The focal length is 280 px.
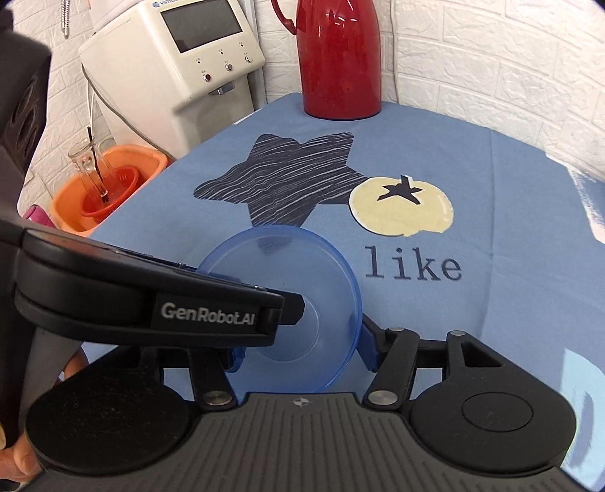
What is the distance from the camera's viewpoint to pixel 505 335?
0.163m

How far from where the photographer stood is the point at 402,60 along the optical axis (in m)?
0.388

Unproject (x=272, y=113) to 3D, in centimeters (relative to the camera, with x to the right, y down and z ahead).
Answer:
(-5.3, -23.3, 45.6)

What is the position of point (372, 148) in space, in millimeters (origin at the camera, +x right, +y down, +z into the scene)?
(91, -127, 343)

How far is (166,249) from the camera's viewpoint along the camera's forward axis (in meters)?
0.257

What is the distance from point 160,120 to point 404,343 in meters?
0.576

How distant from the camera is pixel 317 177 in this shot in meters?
0.308

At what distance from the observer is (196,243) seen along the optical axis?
0.258 metres

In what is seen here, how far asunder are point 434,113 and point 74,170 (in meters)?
0.968

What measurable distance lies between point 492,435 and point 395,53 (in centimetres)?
52.1

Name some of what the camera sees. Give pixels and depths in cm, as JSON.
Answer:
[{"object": "blue bowl", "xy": [324, 290], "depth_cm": 13.8}, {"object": "counter", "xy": [491, 226], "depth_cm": 23.4}]

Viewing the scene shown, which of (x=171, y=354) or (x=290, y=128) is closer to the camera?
(x=171, y=354)

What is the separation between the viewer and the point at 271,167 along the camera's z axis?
1.084 ft

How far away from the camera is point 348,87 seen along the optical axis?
0.379 metres

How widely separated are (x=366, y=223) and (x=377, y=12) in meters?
0.390

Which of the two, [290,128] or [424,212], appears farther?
[290,128]

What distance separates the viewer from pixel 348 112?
402 mm

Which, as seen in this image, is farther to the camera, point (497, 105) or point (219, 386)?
point (497, 105)
